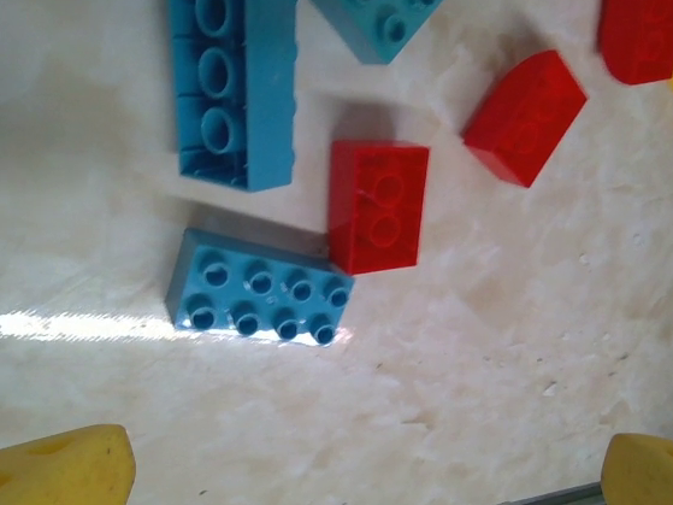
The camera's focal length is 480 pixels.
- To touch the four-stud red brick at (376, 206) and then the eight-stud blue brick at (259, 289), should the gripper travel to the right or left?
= left
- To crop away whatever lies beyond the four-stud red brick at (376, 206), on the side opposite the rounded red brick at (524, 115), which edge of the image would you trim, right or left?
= left
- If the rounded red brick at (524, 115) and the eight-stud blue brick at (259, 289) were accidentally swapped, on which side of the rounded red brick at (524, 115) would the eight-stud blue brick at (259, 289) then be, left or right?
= right
